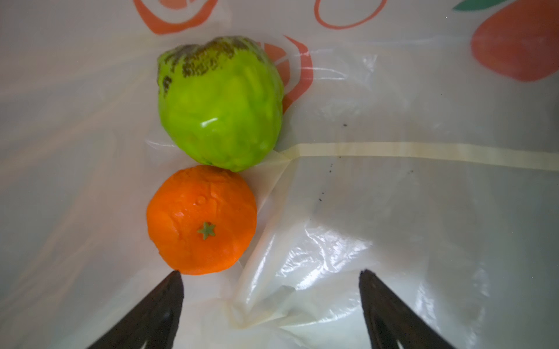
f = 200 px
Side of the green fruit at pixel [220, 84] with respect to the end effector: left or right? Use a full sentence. Horizontally, the green fruit at pixel [220, 84] is offset from the gripper to the left.
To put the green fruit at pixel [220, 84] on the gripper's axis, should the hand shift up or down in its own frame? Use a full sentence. For pointing at the green fruit at pixel [220, 84], the required vertical shift in the tool frame is up.
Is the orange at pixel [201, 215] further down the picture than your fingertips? No.
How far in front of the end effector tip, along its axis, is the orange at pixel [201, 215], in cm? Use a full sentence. Counting only the direction the gripper points, the orange at pixel [201, 215] is ahead of the jaw tips by 3.3 cm.
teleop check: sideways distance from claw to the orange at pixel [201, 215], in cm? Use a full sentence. The off-center distance of the orange at pixel [201, 215] from the gripper centerline is 4.3 cm to the left.
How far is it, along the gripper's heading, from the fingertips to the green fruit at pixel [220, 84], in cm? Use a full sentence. Depth-wise, along the approach, the green fruit at pixel [220, 84] lies in front of the fingers by 4.2 cm.
